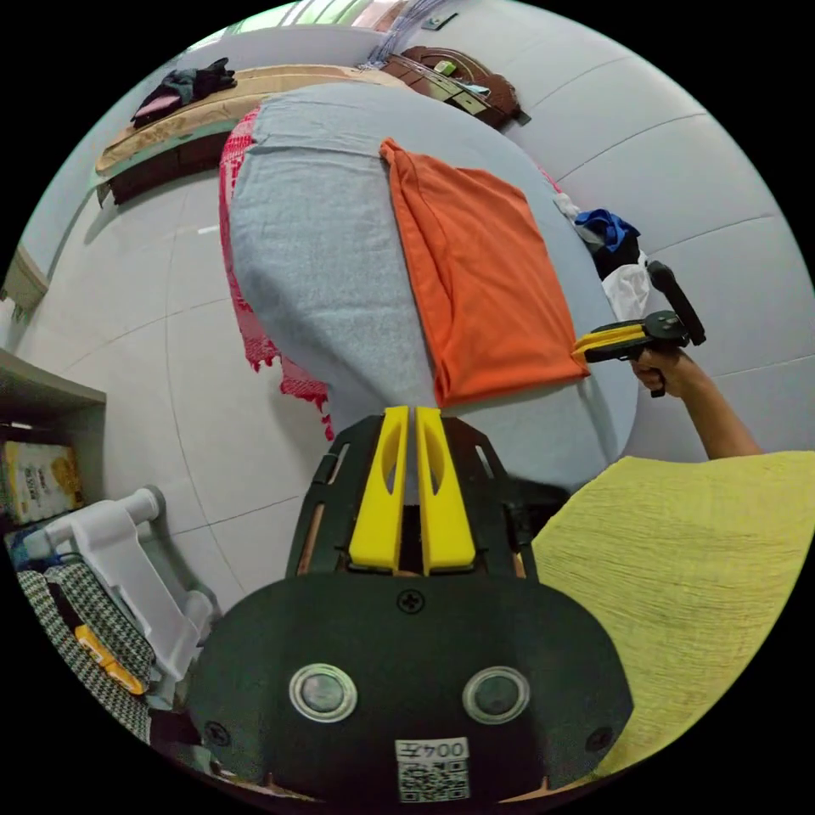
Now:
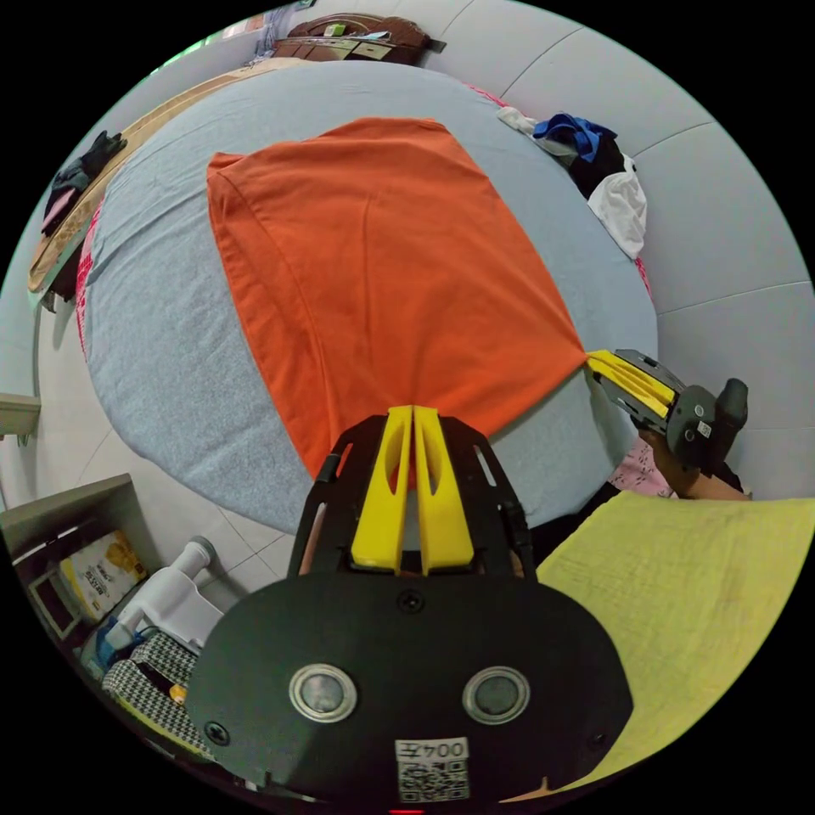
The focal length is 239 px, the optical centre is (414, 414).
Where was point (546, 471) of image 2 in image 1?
[558, 439]
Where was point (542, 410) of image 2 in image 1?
[558, 394]
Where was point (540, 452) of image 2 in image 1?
[555, 421]
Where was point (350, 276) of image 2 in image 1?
[472, 257]
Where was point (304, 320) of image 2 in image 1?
[450, 263]
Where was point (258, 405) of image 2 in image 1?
[400, 296]
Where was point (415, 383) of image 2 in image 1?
[498, 330]
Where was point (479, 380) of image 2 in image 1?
[530, 348]
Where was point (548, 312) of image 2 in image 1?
[566, 334]
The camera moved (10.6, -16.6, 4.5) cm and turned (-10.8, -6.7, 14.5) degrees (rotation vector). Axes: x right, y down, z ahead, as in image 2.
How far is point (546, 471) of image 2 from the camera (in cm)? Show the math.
In image 1: (558, 439)
Lens distortion: too large to triangulate
Estimated depth ≈ 28.1 cm
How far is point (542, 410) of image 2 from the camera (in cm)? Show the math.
In image 1: (558, 394)
Lens distortion: too large to triangulate
Estimated depth ≈ 28.2 cm
